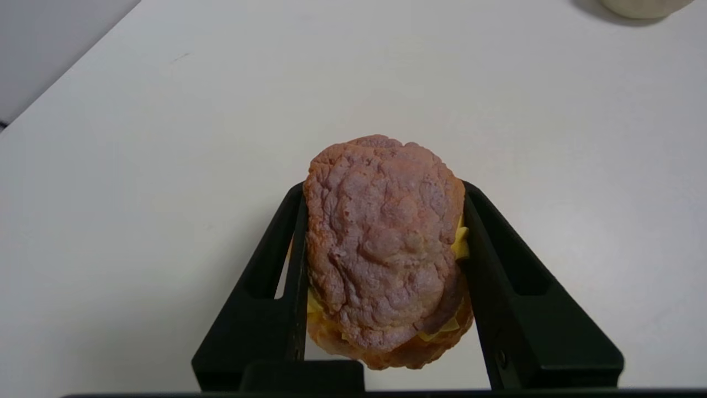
**Distance from the surface at (x=441, y=22) to the cream puff at (x=384, y=249)? Reply in plain English.**
I'd say 19.4 centimetres.

**Can you tell how far the surface at (x=571, y=284) is from the camera? Reply in plain English.**
Roughly 18.3 centimetres.

**How far back from the lens is the cream puff at (x=384, y=249)? Reply in plain English.**
Maybe 8.9 centimetres.

**I'm wondering how far the surface at (x=664, y=248) is from the surface at (x=31, y=65). Reply in plain English.**
approx 38.0 centimetres

**How far is the surface at (x=664, y=248) from where the picture was taken? Reply in plain English.**
Maybe 18.6 centimetres.

**So how far away from us is the surface at (x=31, y=65) in this picture? Reply in plain English.**
It's roughly 21.9 centimetres from the lens.

**How far is the surface at (x=441, y=22) from where the picture was taken? Reply in plain English.**
Depth: 22.9 centimetres.

